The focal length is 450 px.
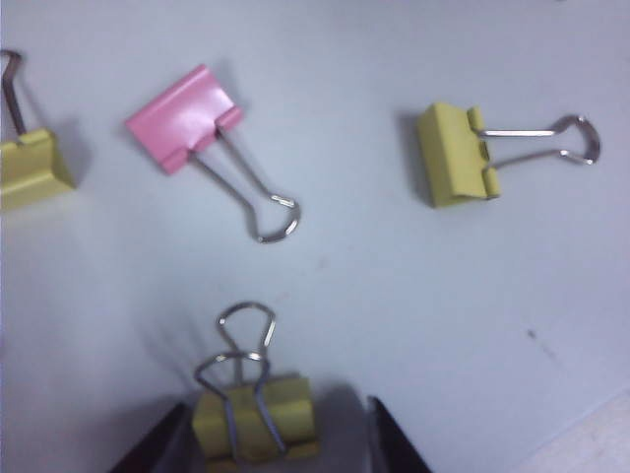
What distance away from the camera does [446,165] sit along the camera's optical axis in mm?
111

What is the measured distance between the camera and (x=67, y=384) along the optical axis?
0.339ft

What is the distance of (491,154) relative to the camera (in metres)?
0.12

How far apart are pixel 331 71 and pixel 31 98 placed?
7.8 centimetres

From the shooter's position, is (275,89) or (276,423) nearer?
(276,423)

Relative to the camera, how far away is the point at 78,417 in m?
0.10

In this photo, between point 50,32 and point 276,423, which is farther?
point 50,32

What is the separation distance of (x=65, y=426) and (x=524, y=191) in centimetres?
12.4

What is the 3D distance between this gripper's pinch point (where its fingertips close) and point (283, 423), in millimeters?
2

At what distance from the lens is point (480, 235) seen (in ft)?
0.37

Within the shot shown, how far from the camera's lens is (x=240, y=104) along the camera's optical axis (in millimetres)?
117

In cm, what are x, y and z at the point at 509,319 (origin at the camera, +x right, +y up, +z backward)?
(4.5, -2.0, -10.9)

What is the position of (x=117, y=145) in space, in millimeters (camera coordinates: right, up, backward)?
(-52, 23, -114)

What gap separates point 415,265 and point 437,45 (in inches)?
2.38

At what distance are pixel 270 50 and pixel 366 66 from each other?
26mm

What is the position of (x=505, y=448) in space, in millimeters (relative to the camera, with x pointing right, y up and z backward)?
(42, -49, -104)

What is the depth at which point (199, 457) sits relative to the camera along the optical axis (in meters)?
0.10

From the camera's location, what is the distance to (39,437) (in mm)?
101

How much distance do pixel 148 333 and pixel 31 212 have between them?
42 millimetres

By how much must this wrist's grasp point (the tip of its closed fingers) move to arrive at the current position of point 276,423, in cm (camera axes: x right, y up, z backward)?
(-0.1, -0.2, -0.1)

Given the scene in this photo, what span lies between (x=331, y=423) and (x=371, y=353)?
0.72 inches

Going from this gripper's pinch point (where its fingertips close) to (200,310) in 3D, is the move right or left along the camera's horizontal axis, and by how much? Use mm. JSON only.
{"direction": "left", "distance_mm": 20}

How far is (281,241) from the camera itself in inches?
4.36
